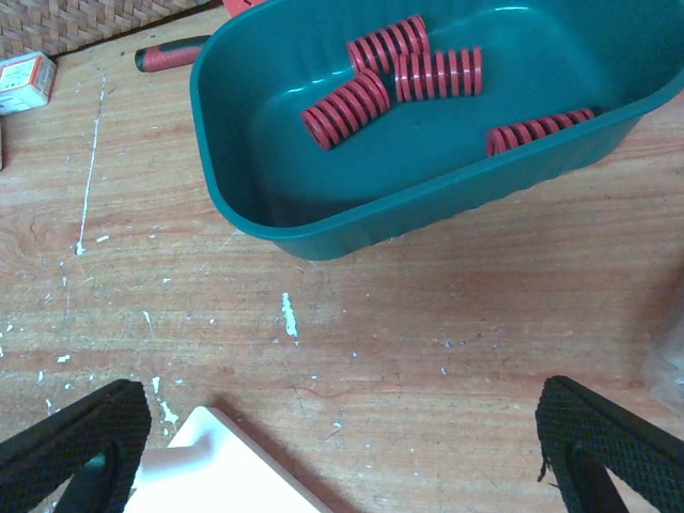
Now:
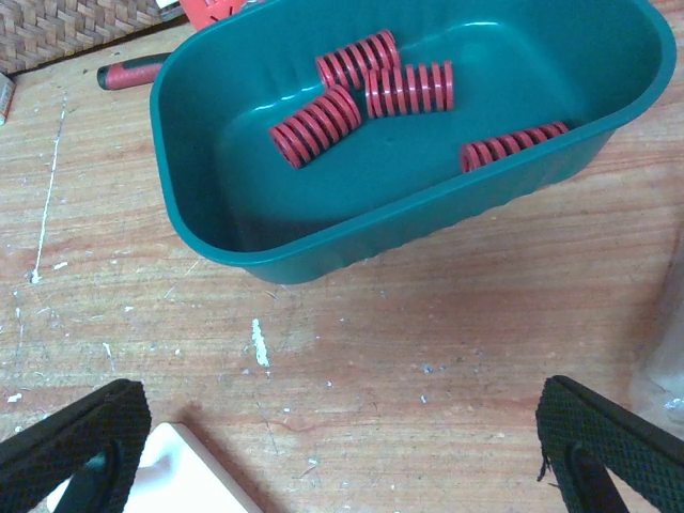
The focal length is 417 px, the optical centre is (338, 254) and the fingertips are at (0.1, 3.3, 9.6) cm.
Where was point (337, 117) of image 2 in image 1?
[366, 100]
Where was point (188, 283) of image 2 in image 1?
[222, 258]
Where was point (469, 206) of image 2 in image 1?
[493, 189]
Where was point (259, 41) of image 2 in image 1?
[292, 25]
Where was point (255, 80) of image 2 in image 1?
[288, 64]
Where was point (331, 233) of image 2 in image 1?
[360, 212]
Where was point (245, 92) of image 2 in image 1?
[277, 75]
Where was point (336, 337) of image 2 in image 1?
[361, 311]
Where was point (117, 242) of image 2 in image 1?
[154, 217]
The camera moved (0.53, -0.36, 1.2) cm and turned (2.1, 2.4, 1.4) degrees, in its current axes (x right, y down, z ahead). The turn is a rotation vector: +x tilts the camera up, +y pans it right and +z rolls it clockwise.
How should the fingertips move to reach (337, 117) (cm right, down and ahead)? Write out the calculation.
Match in image 1: (366, 100)
Lens distortion: small
Without the rotation = (366, 100) rotated by (-2.1, -2.4, -1.4) degrees = (345, 117)
Disparity in x = 345 - 337 = 8 px, too small to triangulate
Depth by eye ~ 25.0 cm
Right of the camera = (x - centre x) * depth / focal length = (337 - 338) * 25.0 / 417 = -0.1 cm
Down from the camera = (y - centre y) * depth / focal length = (117 - 254) * 25.0 / 417 = -8.2 cm
From the fingertips = (right, down, depth) - fingertips = (-0.1, -8.2, 25.0) - (0.1, 3.3, 9.6) = (-0.2, -11.5, 15.4) cm
Between the fingers? no
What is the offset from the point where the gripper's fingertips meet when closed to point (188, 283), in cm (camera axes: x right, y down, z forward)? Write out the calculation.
Match in image 1: (222, 258)
Lens distortion: small
Without the rotation = (222, 258) rotated by (-2.1, -2.4, -1.4) degrees = (203, 277)
Disparity in x = 203 - 188 = 15 px
Pixels from centre = 203 - 338 = -135 px
Depth = (focal length * move right - pixels from centre * move ahead) / disparity = (417 * 0.53 - (-135) * 1.2) / 15 = (221.01 - (-162)) / 15 = 383.01 / 15 = 25.5 cm
Right of the camera = (x - centre x) * depth / focal length = (188 - 338) * 25.5 / 417 = -9.2 cm
Down from the camera = (y - centre y) * depth / focal length = (283 - 254) * 25.5 / 417 = 1.8 cm
From the fingertips = (right, down, depth) - fingertips = (-9.2, 1.8, 25.5) - (0.1, 3.3, 9.6) = (-9.3, -1.5, 15.9) cm
Between the fingers? no
